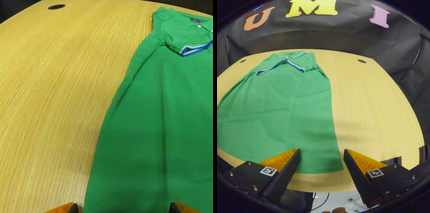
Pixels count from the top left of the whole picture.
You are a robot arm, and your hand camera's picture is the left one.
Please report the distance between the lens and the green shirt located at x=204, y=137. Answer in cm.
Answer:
18
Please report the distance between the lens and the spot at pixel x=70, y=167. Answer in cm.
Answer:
17
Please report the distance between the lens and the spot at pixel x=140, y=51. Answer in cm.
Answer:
28
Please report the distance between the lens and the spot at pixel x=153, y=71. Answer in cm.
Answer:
25
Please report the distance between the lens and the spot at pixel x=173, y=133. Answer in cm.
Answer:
19
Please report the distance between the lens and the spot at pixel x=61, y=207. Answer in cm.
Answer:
12
